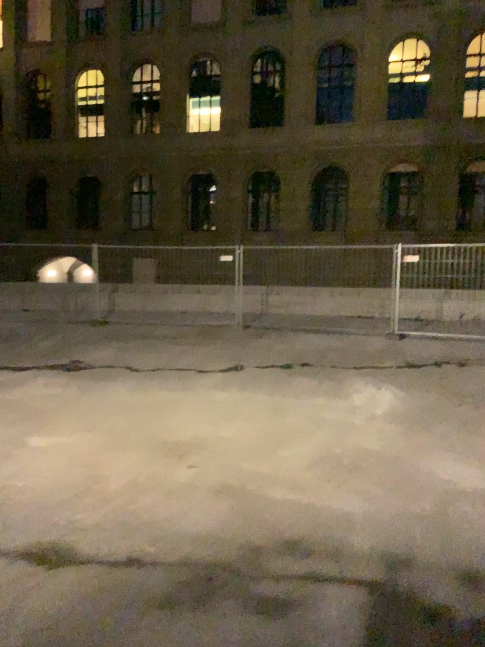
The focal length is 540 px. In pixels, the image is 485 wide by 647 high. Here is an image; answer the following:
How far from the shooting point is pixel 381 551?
297 cm

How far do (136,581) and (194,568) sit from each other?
30cm

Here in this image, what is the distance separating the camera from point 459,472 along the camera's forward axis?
158 inches

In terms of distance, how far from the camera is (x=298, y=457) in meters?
4.45

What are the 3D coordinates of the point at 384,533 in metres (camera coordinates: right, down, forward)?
(0.84, 1.27, 3.18)

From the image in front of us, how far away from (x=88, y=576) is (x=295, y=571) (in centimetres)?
106

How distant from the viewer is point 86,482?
12.9 feet

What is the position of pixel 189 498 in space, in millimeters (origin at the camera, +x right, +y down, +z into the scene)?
(-356, 1239, 3699)

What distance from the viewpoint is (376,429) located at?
4.94m

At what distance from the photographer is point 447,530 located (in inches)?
125

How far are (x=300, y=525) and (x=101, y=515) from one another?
49.6 inches

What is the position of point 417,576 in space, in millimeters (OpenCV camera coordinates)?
(880, 1304, 2719)

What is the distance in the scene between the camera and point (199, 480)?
4.00 meters

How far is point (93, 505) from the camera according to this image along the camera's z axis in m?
3.58

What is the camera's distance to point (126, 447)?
4.65 meters
